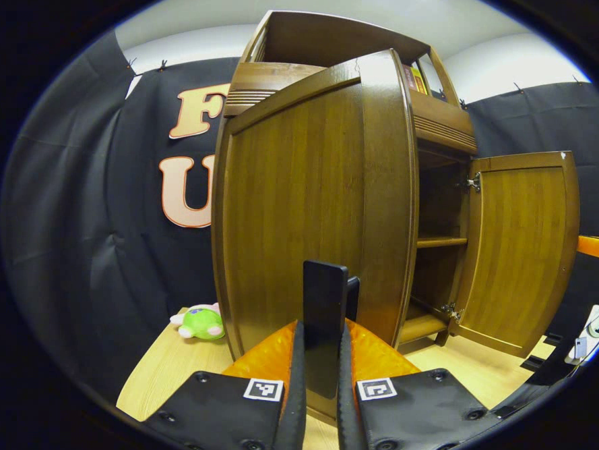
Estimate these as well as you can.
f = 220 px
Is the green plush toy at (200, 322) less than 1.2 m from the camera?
Yes

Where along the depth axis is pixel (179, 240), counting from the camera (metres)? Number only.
0.831

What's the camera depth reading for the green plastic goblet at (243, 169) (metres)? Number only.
Not found

